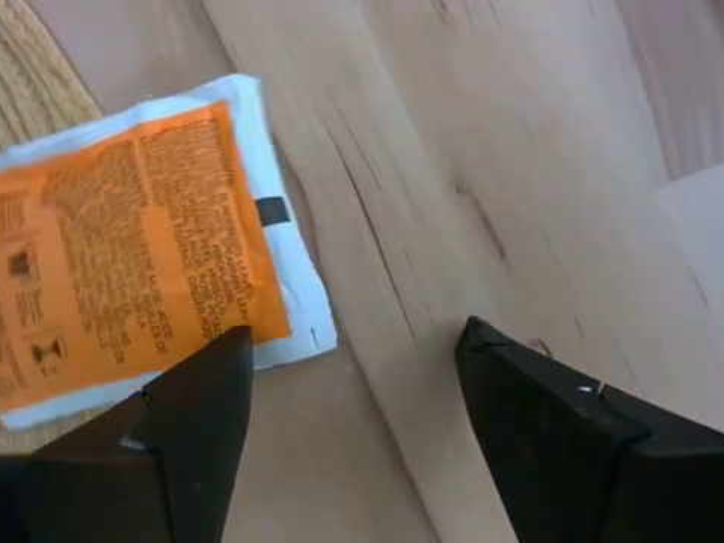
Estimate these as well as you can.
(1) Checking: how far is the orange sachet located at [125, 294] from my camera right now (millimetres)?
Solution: 107 mm
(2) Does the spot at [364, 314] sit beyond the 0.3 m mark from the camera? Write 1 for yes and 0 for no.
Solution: 0
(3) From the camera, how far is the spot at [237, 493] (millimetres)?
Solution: 112 mm
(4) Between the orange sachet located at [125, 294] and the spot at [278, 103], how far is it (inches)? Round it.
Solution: 2 in
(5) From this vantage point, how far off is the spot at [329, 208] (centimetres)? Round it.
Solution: 12 cm
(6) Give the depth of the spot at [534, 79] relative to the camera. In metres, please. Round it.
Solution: 0.12 m
